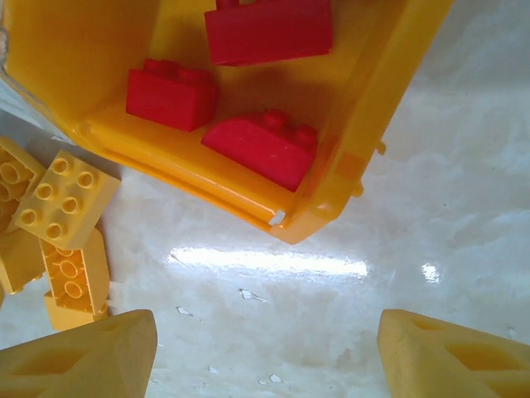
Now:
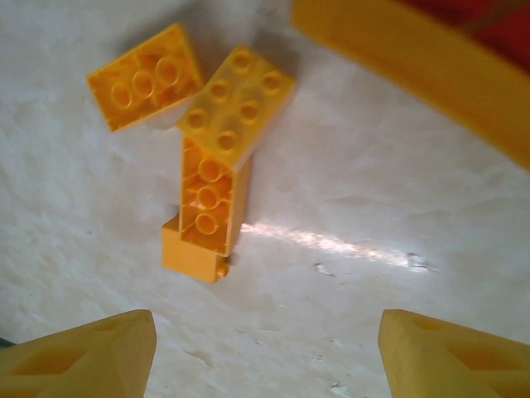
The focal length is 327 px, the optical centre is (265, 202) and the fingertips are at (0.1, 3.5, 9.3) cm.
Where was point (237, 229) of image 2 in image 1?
[103, 288]
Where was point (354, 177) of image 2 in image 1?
[180, 236]
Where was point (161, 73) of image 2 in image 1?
[5, 176]
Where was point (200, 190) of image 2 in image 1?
[61, 263]
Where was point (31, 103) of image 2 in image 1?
out of view
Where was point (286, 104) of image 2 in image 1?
[115, 187]
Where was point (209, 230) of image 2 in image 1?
[77, 295]
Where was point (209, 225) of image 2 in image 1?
[76, 290]
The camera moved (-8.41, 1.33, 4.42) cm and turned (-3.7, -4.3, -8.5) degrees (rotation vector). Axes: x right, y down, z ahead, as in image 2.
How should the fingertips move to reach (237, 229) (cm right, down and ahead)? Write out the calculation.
Match in image 1: (103, 288)
Lens distortion: small
Corrected for the turn = (103, 288) rotated by (3.7, 4.3, 8.5) degrees = (125, 241)
Disparity in x = 125 - 237 = -112 px
Pixels from centre = 125 - 265 = -140 px
Depth = (focal length × move right - pixels from centre × move ahead) / disparity = (327 × (-8.41) - (-140) × 4.42) / (-112) = (-2750.07 - (-618.8)) / (-112) = -2131.27 / (-112) = 19.0 cm
Right of the camera = (x - centre x) × depth / focal length = (237 - 265) × 19.0 / 327 = -1.6 cm
Down from the camera = (y - centre y) × depth / focal length = (229 - 202) × 19.0 / 327 = 1.6 cm
Offset = (right, down, depth) - fingertips = (-1.6, 1.6, 19.0) - (0.1, 3.5, 9.3) = (-1.7, -1.9, 9.7) cm
Between the fingers? no
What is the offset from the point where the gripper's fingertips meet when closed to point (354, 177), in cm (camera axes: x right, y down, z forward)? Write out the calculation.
Match in image 1: (180, 236)
Lens distortion: small
Corrected for the turn = (180, 236) rotated by (3.7, 4.3, 8.5) degrees = (203, 204)
Disparity in x = 203 - 354 = -151 px
Pixels from centre = 203 - 265 = -62 px
Depth = (focal length × move right - pixels from centre × move ahead) / disparity = (327 × (-8.41) - (-62) × 4.42) / (-151) = (-2750.07 - (-274.04)) / (-151) = -2476.03 / (-151) = 16.4 cm
Right of the camera = (x - centre x) × depth / focal length = (354 - 265) × 16.4 / 327 = 4.5 cm
Down from the camera = (y - centre y) × depth / focal length = (177 - 202) × 16.4 / 327 = -1.3 cm
Offset = (right, down, depth) - fingertips = (4.5, -1.3, 16.4) - (0.1, 3.5, 9.3) = (4.4, -4.8, 7.1) cm
Between the fingers? no
